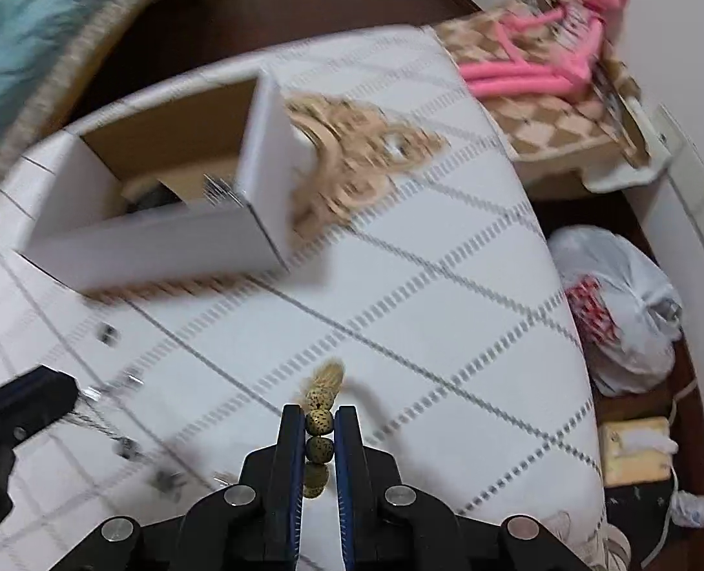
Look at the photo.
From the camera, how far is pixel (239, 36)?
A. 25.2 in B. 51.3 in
B

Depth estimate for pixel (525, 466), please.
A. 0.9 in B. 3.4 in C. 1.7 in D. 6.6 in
D

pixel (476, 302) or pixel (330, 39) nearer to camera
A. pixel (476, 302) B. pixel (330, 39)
A

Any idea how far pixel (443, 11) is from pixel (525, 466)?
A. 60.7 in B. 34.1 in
A

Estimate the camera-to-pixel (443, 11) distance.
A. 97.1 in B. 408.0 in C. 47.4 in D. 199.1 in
C

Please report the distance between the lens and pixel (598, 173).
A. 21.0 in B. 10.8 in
A

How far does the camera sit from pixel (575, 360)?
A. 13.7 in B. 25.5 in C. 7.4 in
C

